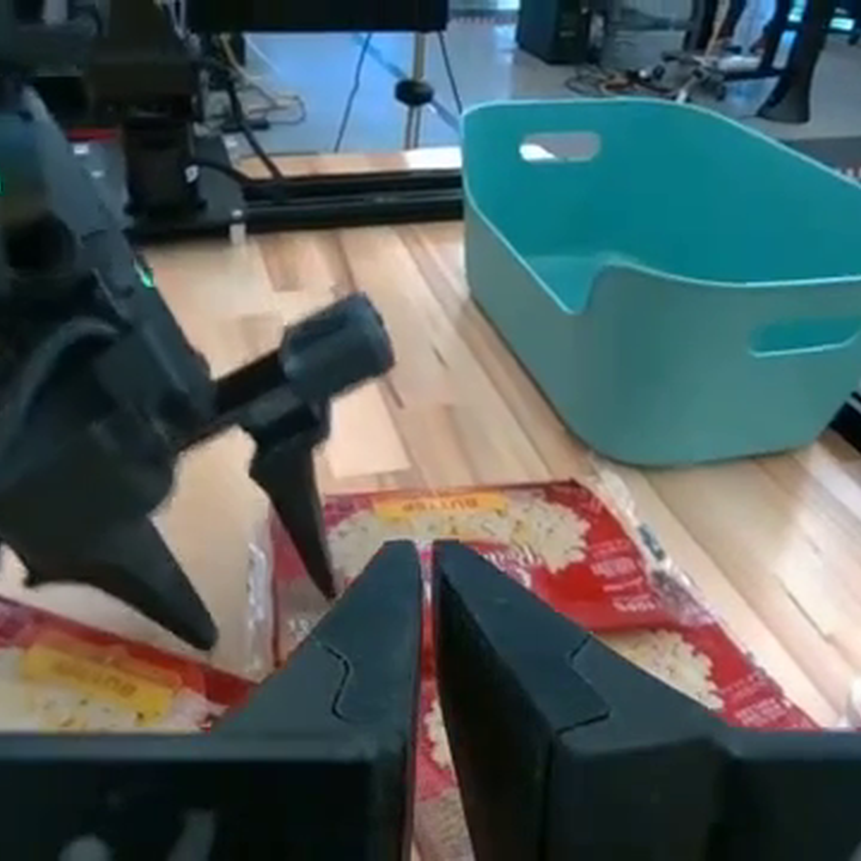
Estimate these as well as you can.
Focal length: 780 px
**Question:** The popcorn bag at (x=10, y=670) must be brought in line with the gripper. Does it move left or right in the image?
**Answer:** Right.

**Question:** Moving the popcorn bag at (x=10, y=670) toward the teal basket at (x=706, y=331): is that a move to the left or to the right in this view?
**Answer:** Right.

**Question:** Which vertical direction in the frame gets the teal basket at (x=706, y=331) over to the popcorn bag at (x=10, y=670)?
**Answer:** Down.

